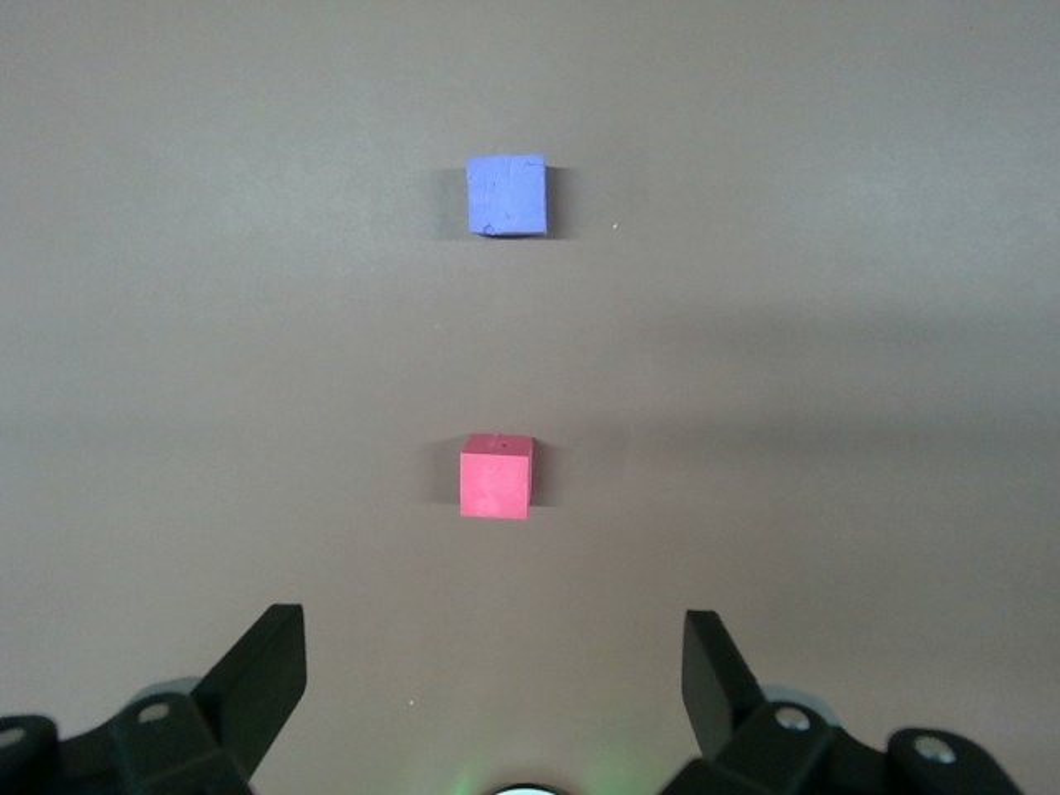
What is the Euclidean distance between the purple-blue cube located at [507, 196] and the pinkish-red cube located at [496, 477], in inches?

Around 9.3 inches, point to point.

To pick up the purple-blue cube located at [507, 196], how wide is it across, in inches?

Just about 2.5 inches.

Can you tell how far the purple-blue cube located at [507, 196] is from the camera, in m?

Approximately 0.504 metres.

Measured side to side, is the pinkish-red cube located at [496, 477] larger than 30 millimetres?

Yes

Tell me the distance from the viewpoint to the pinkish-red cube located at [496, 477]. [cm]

The pinkish-red cube located at [496, 477] sits about 56.3 centimetres away.

